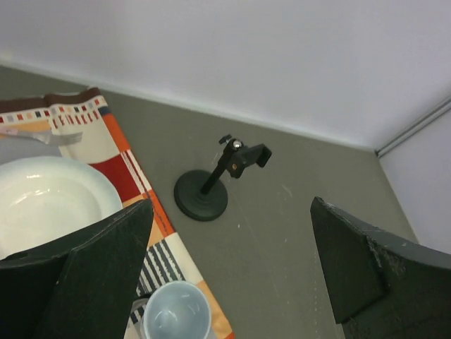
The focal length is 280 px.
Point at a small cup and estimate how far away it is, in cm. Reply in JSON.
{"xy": [177, 312], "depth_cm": 38.9}
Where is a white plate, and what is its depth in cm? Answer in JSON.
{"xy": [52, 195], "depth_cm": 42.3}
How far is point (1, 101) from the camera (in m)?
0.492
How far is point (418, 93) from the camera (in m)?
0.788
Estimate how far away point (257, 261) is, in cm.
53.8
